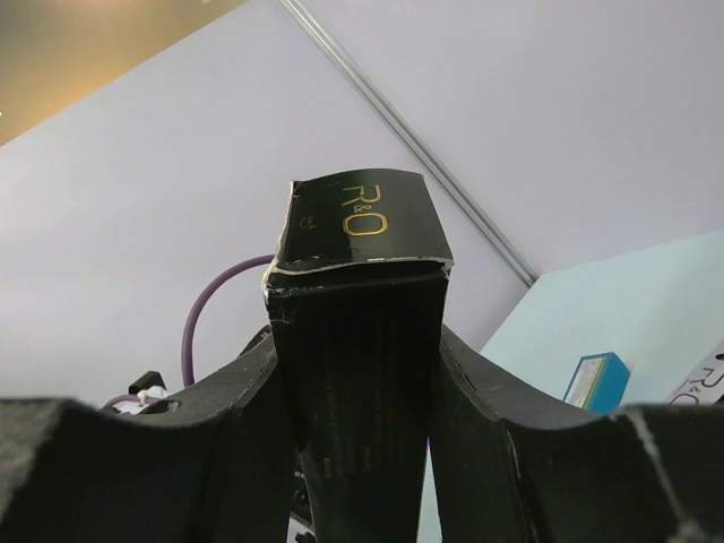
Operator: Compared with the surface at 597,180, is the surface at 656,37 closer to the camera? True or false?
Robot: true
Operator: what depth is the surface at 414,491 at
Use meters.
Robot: 0.125 m
Operator: Camera-to-surface at 352,261 range, in meters?
Robot: 0.089 m
Operator: From where the camera stands, is the surface at 360,285 or the surface at 550,247 closer?
Robot: the surface at 360,285
Operator: The surface at 354,80 — depth, in meters?
Robot: 1.010 m
Operator: Can you measure the surface at 360,285 to the surface at 354,80, in meters?
Robot: 1.025 m
